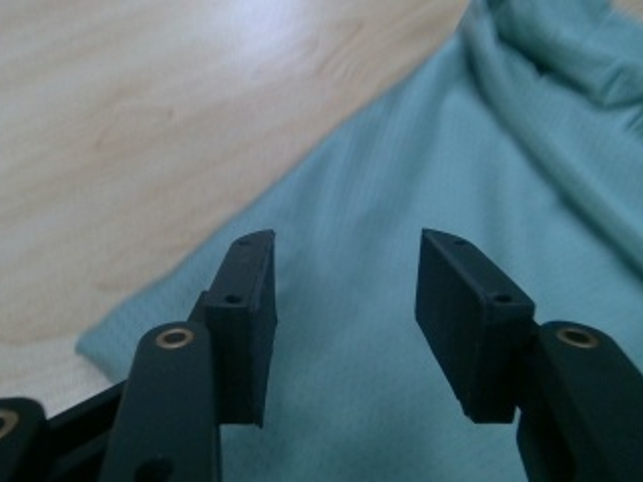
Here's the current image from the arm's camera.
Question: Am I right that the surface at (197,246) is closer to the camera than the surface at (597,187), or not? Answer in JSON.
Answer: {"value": true}

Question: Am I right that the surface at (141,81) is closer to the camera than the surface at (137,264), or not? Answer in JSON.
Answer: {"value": false}

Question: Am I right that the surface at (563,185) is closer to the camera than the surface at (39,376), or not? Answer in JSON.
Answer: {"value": false}

